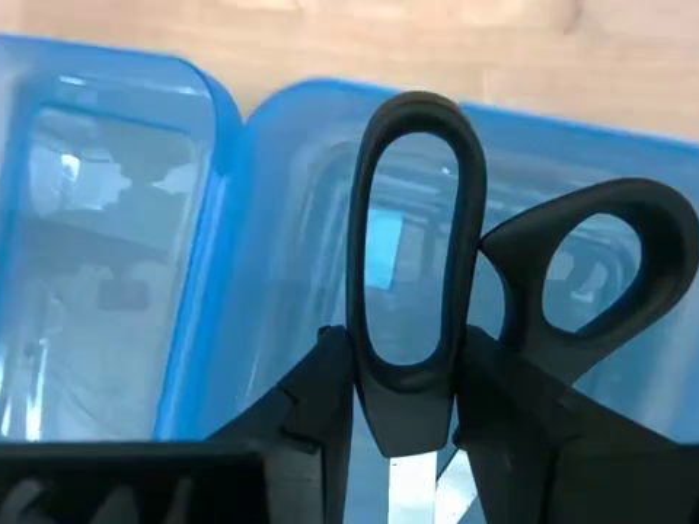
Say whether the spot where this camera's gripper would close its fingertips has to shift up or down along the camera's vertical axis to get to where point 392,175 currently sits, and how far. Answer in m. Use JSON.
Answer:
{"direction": "up", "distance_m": 0.046}

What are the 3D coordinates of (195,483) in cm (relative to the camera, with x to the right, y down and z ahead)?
(-1.2, 1.7, 3.6)

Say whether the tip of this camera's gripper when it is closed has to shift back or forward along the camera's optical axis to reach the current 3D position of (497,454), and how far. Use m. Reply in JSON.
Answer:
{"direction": "back", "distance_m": 0.033}

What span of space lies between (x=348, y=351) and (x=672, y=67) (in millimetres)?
119

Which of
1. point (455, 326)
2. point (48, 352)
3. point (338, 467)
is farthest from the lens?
point (48, 352)

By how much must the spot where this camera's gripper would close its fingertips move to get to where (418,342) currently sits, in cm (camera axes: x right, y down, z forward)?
(1.0, 0.7, 4.2)

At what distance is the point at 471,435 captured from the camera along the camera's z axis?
0.288ft

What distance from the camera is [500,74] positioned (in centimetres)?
14.1

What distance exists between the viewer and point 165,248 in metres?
0.176

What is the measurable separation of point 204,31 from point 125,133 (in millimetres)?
48

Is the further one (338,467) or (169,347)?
(169,347)

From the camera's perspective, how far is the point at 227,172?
16.3 cm

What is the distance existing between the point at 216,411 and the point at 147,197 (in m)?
0.084

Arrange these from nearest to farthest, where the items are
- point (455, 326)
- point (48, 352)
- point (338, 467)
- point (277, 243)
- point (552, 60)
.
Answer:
point (338, 467) < point (455, 326) < point (552, 60) < point (277, 243) < point (48, 352)

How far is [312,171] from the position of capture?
15.8 centimetres

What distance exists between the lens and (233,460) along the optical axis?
0.035m

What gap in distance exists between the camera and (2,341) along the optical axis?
0.205m

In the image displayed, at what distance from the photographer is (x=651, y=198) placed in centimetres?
9.0

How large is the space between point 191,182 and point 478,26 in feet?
0.359

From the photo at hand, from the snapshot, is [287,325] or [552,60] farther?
[287,325]

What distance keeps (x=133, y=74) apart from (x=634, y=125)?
170 mm

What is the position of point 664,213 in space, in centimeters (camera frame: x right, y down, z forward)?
(6.2, -1.0, 9.2)

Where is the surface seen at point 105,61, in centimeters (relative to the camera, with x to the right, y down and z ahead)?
(-9.3, -7.6, 18.0)

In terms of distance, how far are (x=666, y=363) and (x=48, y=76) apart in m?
0.240

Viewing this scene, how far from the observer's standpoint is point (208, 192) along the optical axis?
6.58 inches

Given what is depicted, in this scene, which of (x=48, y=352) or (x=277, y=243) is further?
(x=48, y=352)

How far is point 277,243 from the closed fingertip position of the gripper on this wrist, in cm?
6.9
